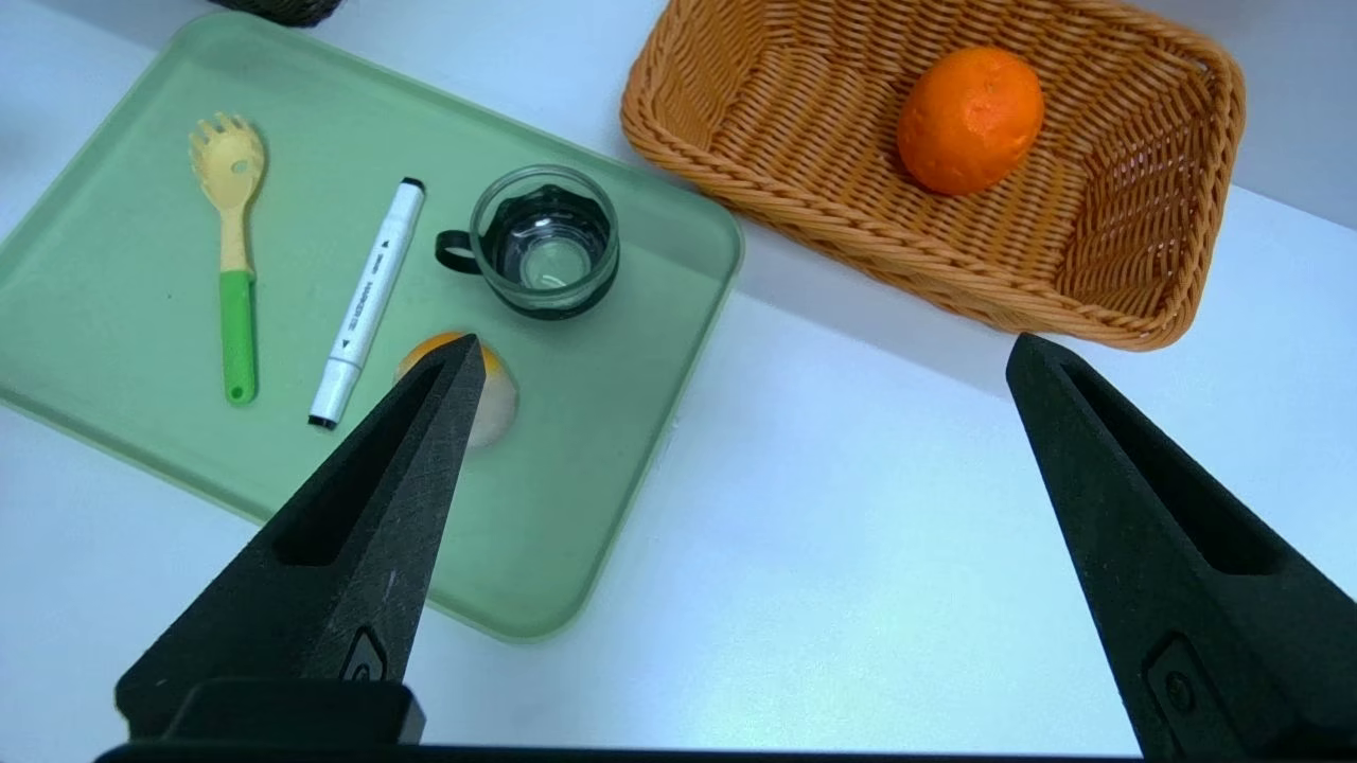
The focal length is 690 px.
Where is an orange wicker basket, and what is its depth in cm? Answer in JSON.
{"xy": [1067, 252], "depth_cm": 40.9}
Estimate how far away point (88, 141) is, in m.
0.40
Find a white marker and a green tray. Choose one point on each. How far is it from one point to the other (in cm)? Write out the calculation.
White marker: at (351, 348), depth ~ 36.9 cm
Green tray: at (110, 345), depth ~ 37.7 cm
Gap across the image ~ 13.8 cm
Depth gap = 37.7 - 36.9 = 0.8 cm
Total distance = sqrt(gap across the image**2 + depth gap**2) = sqrt(13.8**2 + 0.8**2) = 13.8 cm
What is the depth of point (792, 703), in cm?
34.4
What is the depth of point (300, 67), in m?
0.43
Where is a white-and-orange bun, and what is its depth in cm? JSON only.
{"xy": [501, 409], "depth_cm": 35.5}
